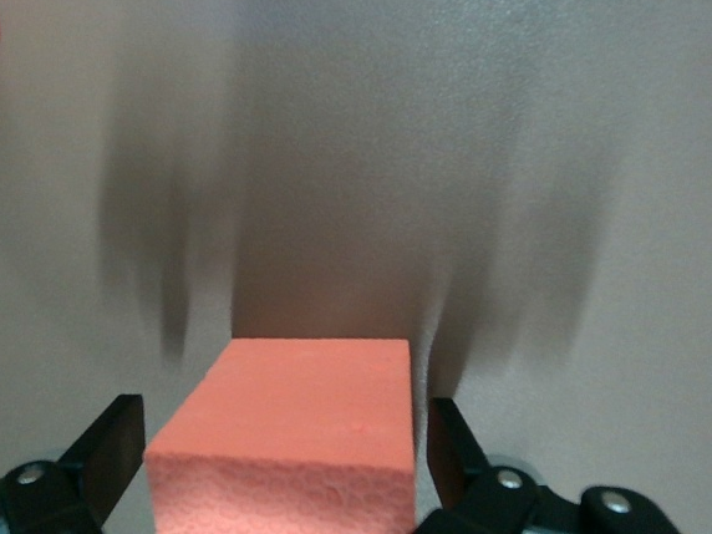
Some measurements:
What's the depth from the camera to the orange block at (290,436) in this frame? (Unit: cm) 10.7
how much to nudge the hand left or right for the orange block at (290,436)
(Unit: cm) 0.4 right
